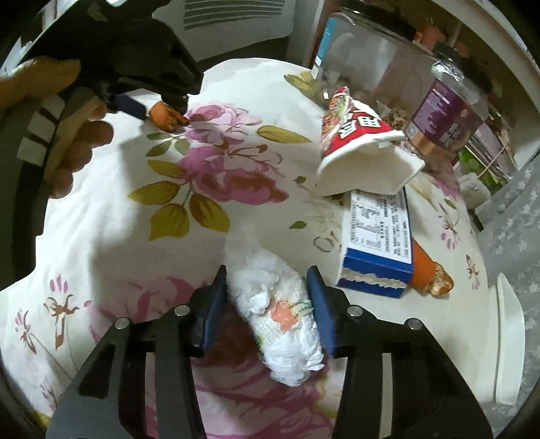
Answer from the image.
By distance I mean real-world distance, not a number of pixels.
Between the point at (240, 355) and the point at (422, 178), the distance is 0.259 m.
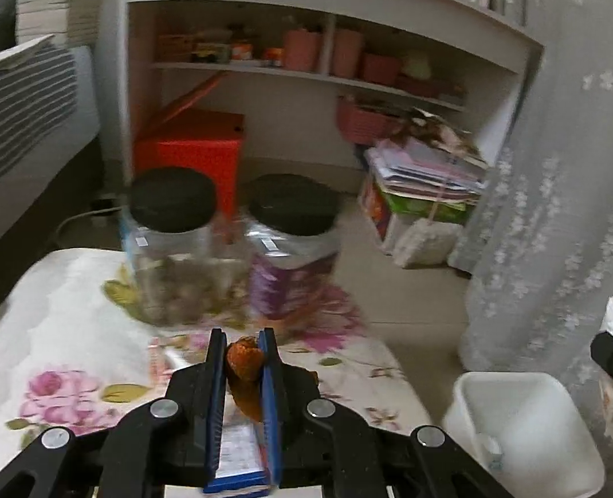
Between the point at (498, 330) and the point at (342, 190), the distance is 0.822 m.
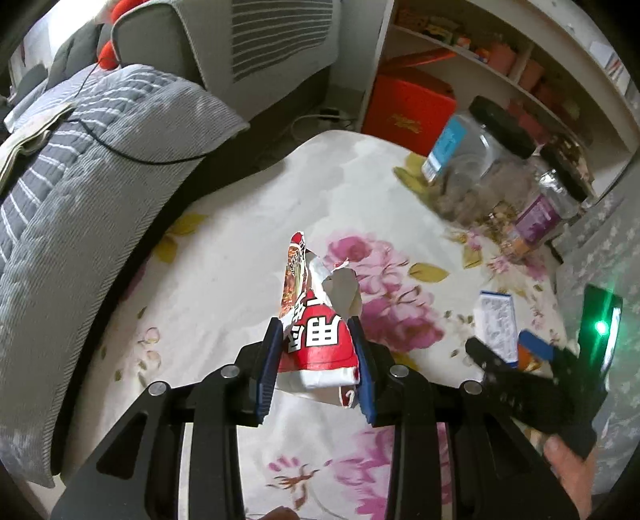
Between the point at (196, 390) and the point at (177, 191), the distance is 0.249 m.
